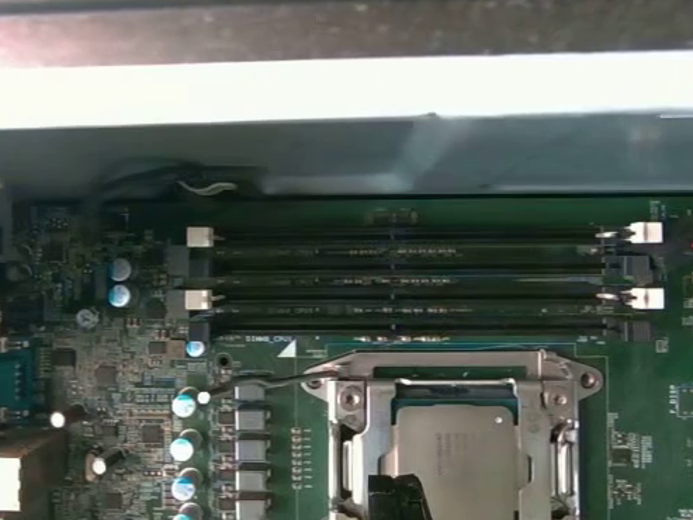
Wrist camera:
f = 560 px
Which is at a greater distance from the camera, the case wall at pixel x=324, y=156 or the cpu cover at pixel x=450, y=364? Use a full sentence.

Between the case wall at pixel x=324, y=156 and the cpu cover at pixel x=450, y=364, the one lying at greater depth is the cpu cover.

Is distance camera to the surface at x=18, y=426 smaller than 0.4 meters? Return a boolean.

True

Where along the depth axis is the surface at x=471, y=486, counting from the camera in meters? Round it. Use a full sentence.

The camera sees the surface at x=471, y=486 at a depth of 0.18 meters.

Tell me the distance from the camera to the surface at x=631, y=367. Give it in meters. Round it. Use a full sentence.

The surface at x=631, y=367 is at a depth of 0.19 meters.

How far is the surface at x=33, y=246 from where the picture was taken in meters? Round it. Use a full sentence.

The surface at x=33, y=246 lies at roughly 0.19 meters from the camera.

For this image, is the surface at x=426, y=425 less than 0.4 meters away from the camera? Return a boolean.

True

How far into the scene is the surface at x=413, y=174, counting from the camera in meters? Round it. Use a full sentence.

Relative to the camera, the surface at x=413, y=174 sits at a depth of 0.16 meters.

